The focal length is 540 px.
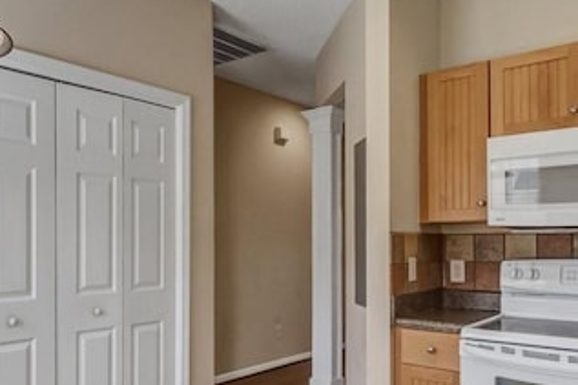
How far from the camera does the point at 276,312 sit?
556 centimetres

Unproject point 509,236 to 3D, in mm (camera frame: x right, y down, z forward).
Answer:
(1177, 248, 2970)

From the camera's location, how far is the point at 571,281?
8.72ft

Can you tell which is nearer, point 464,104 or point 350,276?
point 464,104

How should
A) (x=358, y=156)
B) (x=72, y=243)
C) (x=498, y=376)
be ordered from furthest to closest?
(x=358, y=156), (x=72, y=243), (x=498, y=376)

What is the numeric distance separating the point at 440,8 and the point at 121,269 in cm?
233

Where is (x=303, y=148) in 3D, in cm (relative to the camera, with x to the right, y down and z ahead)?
(15, -47, 626)

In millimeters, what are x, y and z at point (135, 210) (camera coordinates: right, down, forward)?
(-881, 112, 3046)

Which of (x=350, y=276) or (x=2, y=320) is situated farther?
(x=350, y=276)

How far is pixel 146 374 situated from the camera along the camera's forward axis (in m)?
3.05

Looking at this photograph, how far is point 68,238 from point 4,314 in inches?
19.2

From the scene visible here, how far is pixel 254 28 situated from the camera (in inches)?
159

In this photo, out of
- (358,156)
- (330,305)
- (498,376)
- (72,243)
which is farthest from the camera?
(330,305)

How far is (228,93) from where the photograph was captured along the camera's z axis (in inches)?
208

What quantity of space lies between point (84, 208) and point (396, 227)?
161 cm

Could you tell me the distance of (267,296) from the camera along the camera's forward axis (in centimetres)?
547

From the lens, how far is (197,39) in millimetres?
3514

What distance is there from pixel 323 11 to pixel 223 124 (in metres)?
1.72

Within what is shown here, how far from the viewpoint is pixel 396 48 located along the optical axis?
2816mm

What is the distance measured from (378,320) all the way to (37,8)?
89.8 inches

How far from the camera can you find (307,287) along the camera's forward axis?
240 inches

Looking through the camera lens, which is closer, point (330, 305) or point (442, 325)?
point (442, 325)

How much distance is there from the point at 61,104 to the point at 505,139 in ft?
7.23
